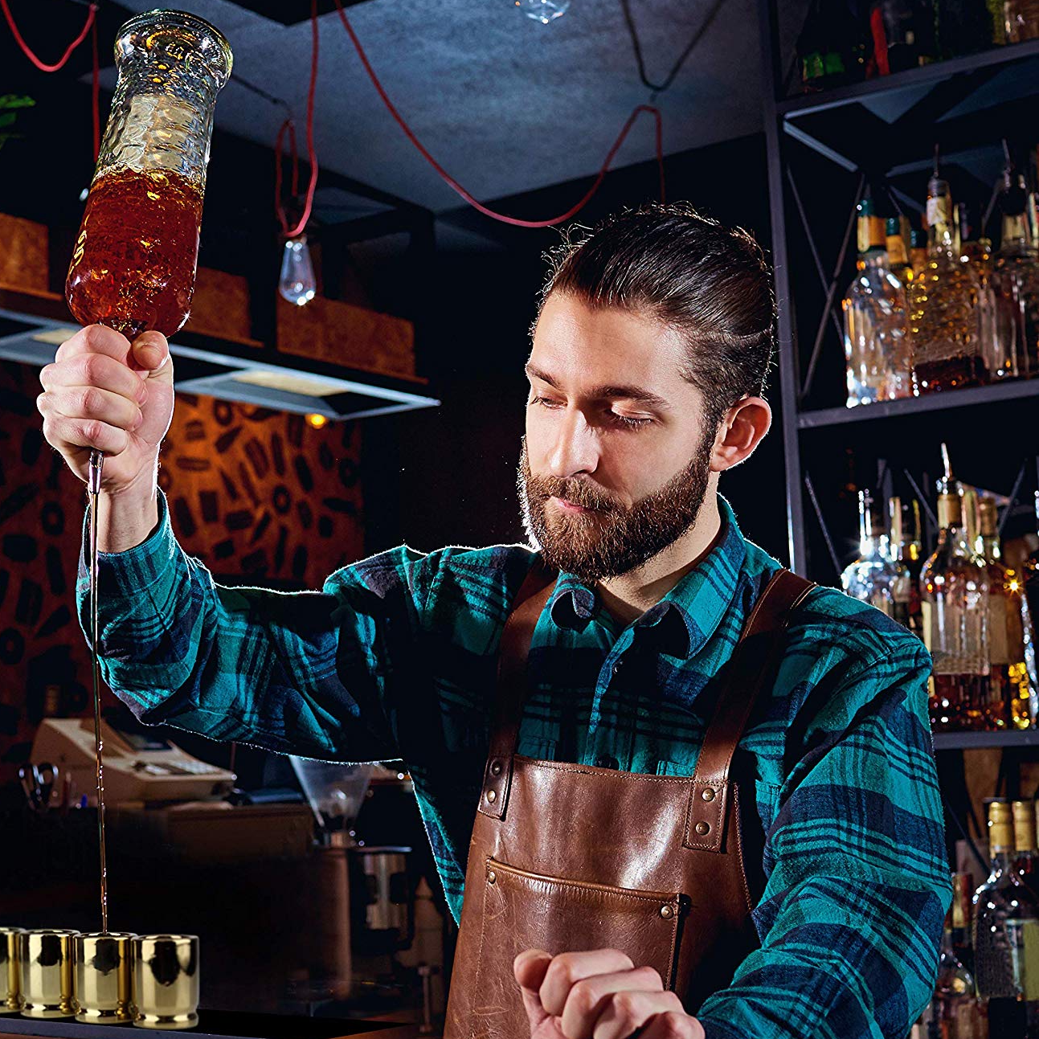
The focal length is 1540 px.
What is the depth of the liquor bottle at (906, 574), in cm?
244.1
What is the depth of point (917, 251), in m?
2.365
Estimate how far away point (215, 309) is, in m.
4.141
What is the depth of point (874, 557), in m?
2.391
